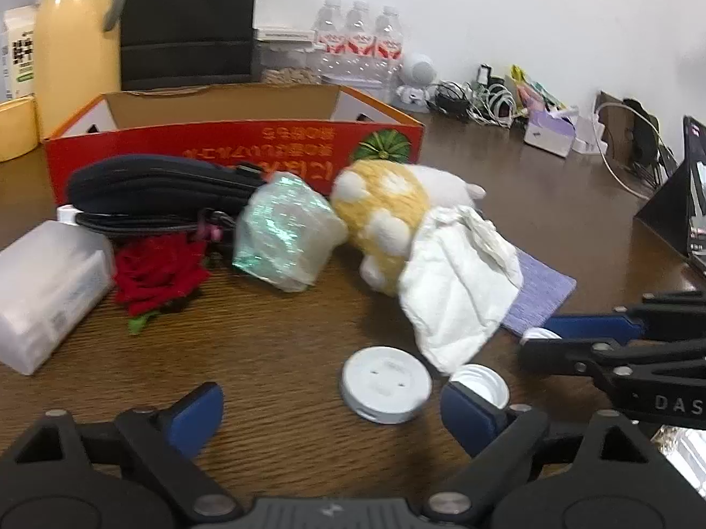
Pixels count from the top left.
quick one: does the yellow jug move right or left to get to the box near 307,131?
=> right
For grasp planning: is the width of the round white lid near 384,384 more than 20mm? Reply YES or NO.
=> YES
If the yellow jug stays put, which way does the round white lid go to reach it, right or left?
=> left
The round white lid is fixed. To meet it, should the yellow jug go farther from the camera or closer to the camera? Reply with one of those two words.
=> closer
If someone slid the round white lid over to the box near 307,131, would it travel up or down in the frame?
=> up
